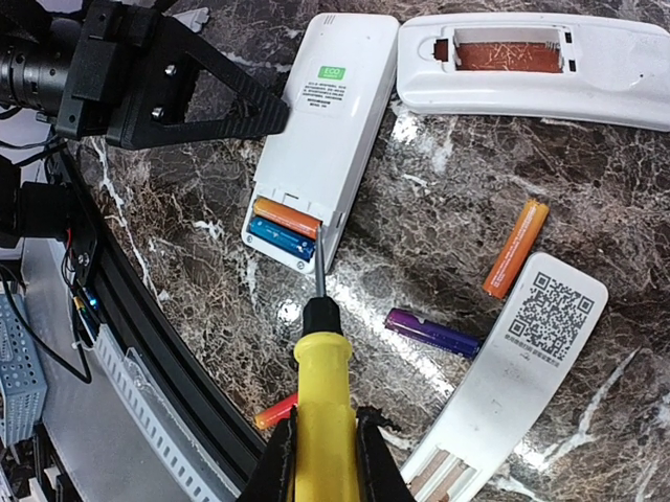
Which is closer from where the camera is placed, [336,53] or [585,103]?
[585,103]

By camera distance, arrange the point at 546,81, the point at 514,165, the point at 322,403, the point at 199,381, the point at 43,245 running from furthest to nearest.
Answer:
the point at 43,245 → the point at 199,381 → the point at 514,165 → the point at 546,81 → the point at 322,403

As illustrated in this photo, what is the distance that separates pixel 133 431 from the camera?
283 millimetres

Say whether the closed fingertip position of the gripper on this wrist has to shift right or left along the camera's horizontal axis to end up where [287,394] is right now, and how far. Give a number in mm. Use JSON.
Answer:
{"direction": "left", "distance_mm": 22}

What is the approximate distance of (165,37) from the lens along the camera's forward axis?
0.442 feet

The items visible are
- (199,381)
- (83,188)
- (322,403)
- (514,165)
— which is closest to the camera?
(322,403)

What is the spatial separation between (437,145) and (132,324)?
28.0 cm

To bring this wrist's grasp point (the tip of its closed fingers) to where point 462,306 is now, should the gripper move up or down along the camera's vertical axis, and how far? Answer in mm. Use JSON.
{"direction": "up", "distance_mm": 28}

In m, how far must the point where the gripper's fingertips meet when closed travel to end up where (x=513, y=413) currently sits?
0.077

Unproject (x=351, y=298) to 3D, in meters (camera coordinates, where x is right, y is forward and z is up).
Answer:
(0.013, 0.176, -0.023)

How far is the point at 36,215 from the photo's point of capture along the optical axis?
28.7 cm

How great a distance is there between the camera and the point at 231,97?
21.8 cm

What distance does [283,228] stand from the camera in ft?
0.593

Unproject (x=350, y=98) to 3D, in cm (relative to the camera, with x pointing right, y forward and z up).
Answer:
(1.2, 15.7, 7.1)

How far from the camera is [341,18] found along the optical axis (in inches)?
6.30

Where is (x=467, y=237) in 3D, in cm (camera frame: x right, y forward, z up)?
(6.2, 14.8, 0.6)

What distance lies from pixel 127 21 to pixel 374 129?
0.125 m

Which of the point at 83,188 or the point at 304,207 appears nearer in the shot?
the point at 304,207

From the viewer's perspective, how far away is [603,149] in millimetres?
116

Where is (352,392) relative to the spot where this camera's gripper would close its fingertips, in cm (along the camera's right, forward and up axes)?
(1.4, 8.2, -2.1)

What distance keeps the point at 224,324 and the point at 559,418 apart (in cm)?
19.5

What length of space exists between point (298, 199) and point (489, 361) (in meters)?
0.113

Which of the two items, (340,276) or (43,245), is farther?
(43,245)

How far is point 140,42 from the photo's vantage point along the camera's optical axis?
0.122 meters

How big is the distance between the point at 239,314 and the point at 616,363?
7.98 inches

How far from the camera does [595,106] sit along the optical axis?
103 millimetres

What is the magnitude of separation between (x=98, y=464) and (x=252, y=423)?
323mm
